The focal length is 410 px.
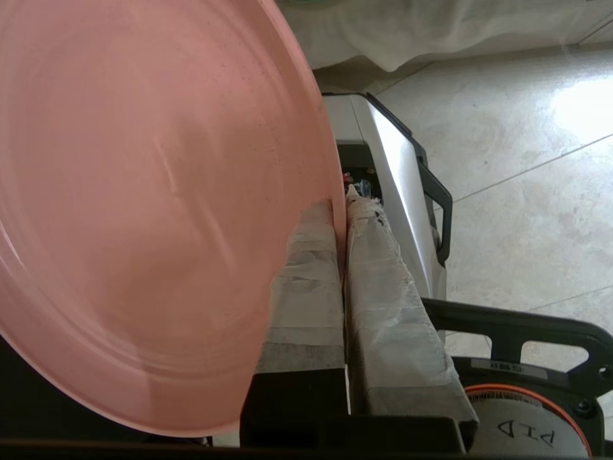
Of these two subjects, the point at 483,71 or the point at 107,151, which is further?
the point at 483,71

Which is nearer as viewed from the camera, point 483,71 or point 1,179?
point 1,179

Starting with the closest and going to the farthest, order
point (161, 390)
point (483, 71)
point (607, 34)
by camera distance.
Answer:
point (161, 390) < point (607, 34) < point (483, 71)

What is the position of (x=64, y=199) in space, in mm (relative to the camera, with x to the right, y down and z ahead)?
(-123, -15, 207)

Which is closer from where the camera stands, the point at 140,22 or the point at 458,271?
the point at 140,22

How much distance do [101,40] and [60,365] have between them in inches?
6.13

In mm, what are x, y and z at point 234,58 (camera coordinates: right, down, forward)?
(-27, -66, 157)

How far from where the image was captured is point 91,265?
0.700 feet

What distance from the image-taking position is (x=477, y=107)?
954 mm

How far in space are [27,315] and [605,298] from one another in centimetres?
114.7

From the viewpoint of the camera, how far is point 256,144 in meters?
0.172

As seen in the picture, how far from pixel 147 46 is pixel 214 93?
3.6cm

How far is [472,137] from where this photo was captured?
975 millimetres

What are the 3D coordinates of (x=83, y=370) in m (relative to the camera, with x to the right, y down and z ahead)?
(-0.113, 0.071, 0.205)

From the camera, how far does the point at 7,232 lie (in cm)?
20.2

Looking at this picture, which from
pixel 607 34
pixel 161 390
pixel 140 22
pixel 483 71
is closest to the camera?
pixel 140 22

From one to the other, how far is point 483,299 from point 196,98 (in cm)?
103.7

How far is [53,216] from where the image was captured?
0.208 meters

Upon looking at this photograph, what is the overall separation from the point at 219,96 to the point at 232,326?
108 millimetres

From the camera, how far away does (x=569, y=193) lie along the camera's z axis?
93.4cm

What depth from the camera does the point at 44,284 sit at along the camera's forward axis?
0.210 meters

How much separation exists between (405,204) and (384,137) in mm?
136

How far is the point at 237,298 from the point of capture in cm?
19.9
